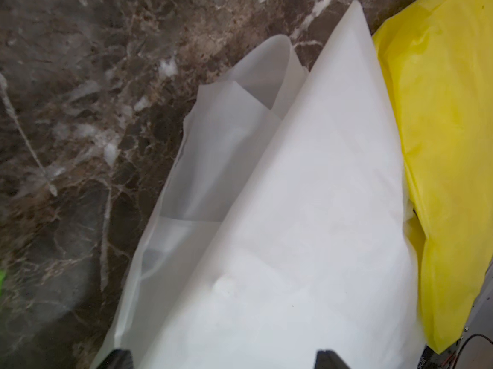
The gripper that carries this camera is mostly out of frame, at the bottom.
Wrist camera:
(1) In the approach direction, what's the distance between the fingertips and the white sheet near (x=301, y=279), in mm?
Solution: 49 millimeters
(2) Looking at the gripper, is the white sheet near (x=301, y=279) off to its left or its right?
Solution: Right
